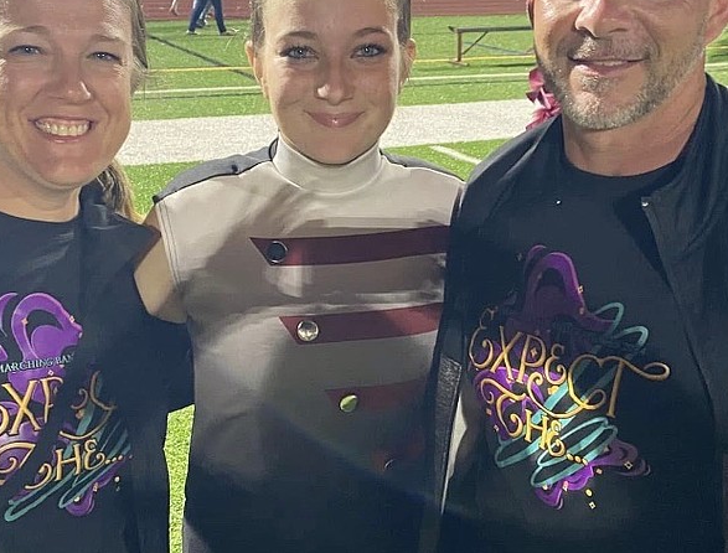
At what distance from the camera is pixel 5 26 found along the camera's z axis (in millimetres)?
1654

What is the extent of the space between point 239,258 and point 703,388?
91cm

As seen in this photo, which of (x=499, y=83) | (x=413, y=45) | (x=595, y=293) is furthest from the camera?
(x=499, y=83)

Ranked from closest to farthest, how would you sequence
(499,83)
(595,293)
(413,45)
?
(595,293), (413,45), (499,83)

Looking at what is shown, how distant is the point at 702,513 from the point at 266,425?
2.73 feet

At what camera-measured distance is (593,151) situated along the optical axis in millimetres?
1716

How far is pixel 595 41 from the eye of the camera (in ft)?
5.42

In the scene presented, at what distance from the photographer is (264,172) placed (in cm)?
194

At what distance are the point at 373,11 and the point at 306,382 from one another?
2.49 ft

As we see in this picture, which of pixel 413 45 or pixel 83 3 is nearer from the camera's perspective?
pixel 83 3

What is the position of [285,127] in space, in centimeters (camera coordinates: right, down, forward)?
(-17, -31, 190)

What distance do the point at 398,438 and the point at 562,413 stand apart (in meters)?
0.39

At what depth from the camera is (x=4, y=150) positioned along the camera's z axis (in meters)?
1.65

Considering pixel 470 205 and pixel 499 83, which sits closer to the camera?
pixel 470 205

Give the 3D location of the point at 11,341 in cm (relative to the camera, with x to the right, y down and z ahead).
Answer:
(-63, 12, 159)

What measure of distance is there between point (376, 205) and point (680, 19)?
0.69 m

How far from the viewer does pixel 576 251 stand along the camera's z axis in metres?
1.66

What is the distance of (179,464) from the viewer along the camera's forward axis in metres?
3.82

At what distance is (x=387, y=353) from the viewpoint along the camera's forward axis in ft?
6.15

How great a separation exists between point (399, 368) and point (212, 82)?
10.3 meters

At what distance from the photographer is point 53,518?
1.65 m

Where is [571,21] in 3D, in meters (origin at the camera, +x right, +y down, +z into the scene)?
(0.38, -0.46, 1.67)
